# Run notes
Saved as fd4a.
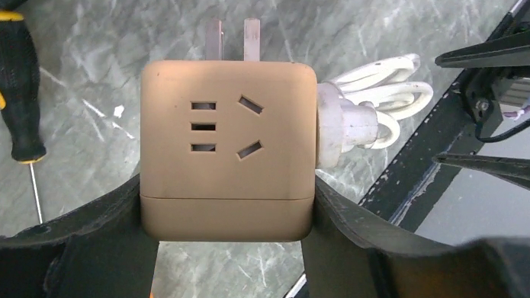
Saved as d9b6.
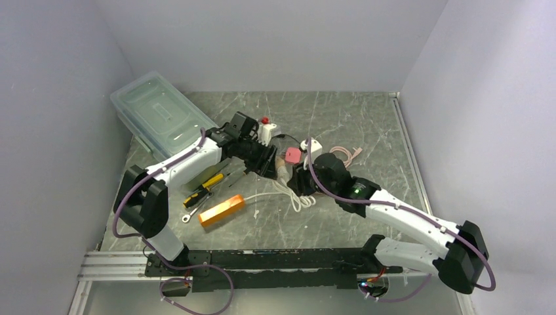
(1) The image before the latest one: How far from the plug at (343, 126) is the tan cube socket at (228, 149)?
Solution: 41 mm
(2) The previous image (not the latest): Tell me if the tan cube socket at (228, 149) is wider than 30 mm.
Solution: yes
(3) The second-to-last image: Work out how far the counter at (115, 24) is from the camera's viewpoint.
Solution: 209 mm
